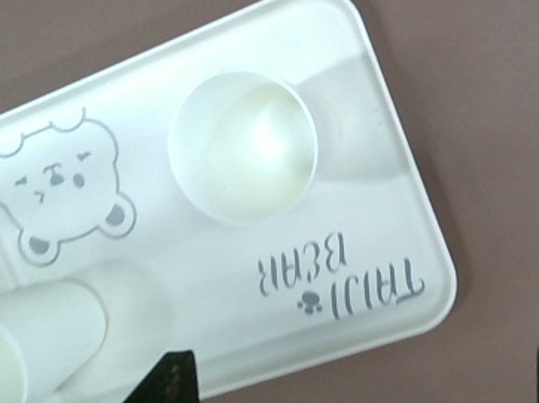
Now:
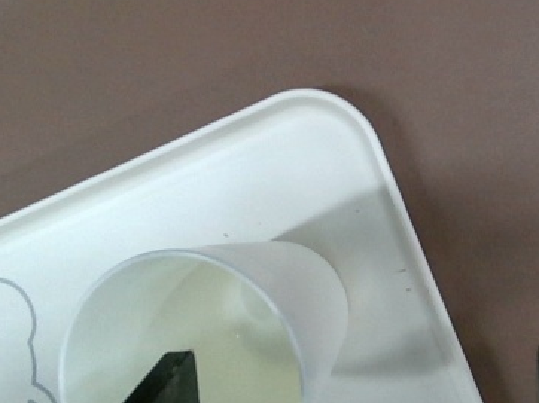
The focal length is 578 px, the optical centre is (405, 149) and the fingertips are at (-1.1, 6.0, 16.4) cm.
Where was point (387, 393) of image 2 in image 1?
[365, 193]
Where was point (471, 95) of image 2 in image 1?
out of view
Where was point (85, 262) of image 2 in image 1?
[152, 107]
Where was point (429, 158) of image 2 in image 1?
[397, 36]
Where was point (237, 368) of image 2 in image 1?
[262, 172]
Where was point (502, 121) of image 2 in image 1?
[449, 10]
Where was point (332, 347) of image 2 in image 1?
[328, 163]
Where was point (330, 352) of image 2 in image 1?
[326, 166]
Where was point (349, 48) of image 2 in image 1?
out of view
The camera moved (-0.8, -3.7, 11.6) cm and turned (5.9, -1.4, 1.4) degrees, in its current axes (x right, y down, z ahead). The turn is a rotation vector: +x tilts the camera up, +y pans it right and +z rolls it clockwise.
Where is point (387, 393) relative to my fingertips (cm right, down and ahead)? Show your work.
Match in image 1: (365, 193)
Lens distortion: small
Without the rotation = (365, 193) rotated by (-5.9, 1.4, -1.4) degrees = (381, 254)
Parallax in y = 254 - 393 = -139 px
Pixels from centre = 254 - 149 = 105 px
Depth = (focal length · move down - pixels from centre · move ahead) / parallax = (578 · (-3.7) - 105 · 11.6) / (-139) = (-2138.6 - 1218) / (-139) = -3356.6 / (-139) = 24.1 cm
Right of the camera = (x - centre x) · depth / focal length = (387 - 405) · 24.1 / 578 = -0.8 cm
Down from the camera = (y - centre y) · depth / focal length = (393 - 149) · 24.1 / 578 = 10.2 cm
From the fingertips = (right, down, depth) - fingertips = (-0.8, 10.2, 24.1) - (-1.1, 6.0, 16.4) = (0.3, 4.2, 7.7) cm
Would the fingertips close on that exact spot? no
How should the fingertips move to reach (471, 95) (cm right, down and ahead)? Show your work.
Match in image 1: out of view, so can't triangulate
Estimated depth ≈ 23.3 cm
Right of the camera = (x - centre x) · depth / focal length = (471 - 405) · 23.3 / 578 = 2.7 cm
Down from the camera = (y - centre y) · depth / focal length = (95 - 149) · 23.3 / 578 = -2.2 cm
From the fingertips = (right, down, depth) - fingertips = (2.7, -2.2, 23.3) - (-1.1, 6.0, 16.4) = (3.8, -8.2, 6.9) cm
Would the fingertips close on that exact spot? no
